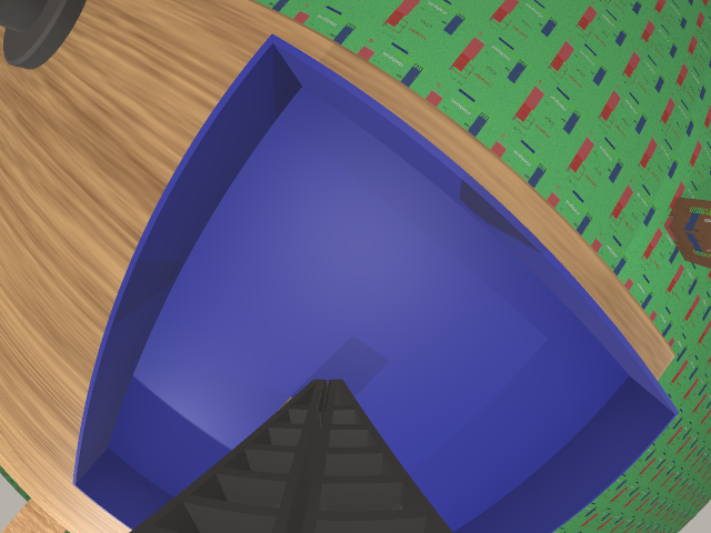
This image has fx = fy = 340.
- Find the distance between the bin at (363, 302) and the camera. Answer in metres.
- 0.157 meters
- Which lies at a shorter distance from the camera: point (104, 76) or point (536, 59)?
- Point (104, 76)
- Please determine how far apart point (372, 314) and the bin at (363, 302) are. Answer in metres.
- 0.007 meters
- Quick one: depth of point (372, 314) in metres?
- 0.158 meters
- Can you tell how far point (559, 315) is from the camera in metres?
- 0.154 meters
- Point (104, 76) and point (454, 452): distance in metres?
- 0.308 meters
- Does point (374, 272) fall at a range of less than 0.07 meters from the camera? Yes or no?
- No
